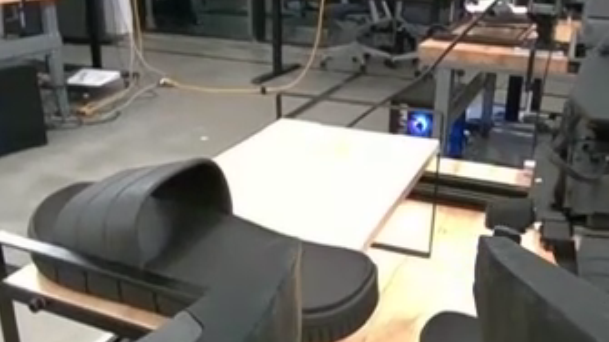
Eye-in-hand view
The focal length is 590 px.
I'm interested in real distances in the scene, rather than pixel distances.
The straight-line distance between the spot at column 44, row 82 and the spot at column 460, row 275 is 3.6 metres.
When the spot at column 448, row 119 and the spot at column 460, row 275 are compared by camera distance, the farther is the spot at column 448, row 119.
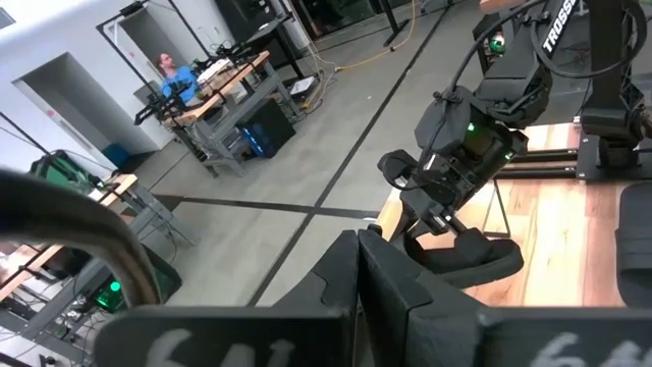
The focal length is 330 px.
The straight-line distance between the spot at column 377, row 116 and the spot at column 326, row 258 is 3.1 metres.
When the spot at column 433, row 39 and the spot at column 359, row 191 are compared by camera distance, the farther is the spot at column 433, row 39.
